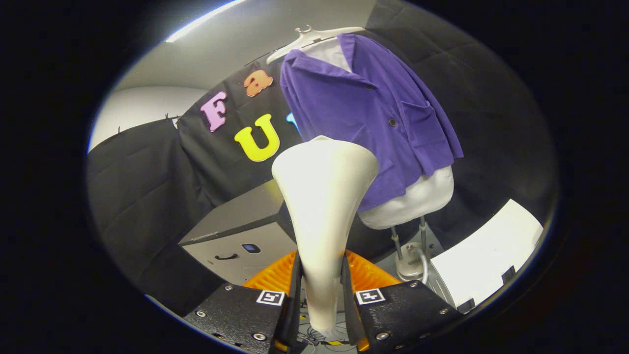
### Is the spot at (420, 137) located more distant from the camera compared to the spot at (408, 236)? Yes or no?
No

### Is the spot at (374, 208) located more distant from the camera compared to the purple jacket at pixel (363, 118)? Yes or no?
Yes

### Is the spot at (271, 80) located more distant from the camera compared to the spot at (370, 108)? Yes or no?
Yes

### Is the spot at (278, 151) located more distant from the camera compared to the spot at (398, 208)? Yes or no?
Yes

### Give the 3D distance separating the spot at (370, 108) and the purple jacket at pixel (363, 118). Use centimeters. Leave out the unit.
3.4

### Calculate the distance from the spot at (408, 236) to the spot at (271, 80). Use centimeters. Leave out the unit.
168.5

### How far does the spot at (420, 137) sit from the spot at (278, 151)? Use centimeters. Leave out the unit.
86.4

